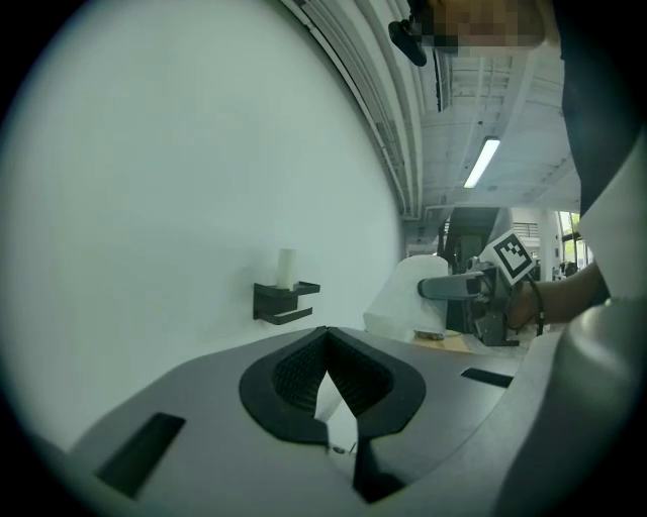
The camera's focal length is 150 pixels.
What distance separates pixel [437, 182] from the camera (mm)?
Maybe 2632 mm.
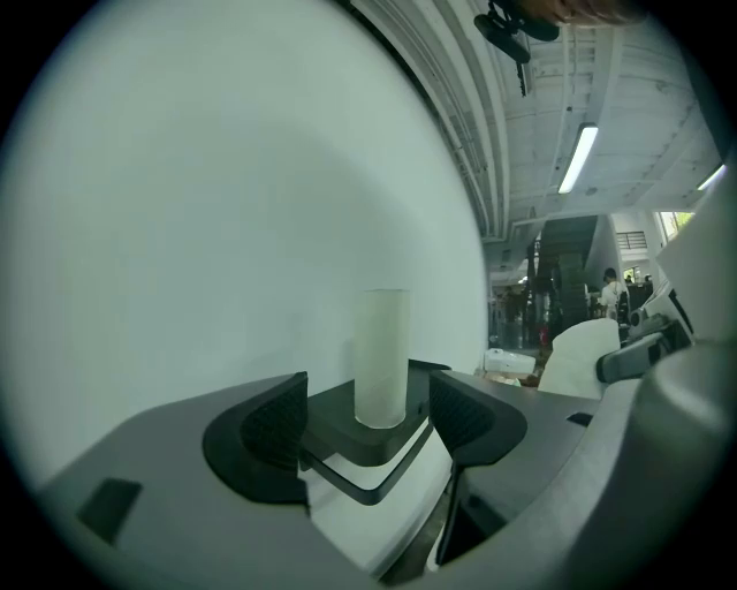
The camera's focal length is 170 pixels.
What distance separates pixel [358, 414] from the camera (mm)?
Maybe 105 mm.
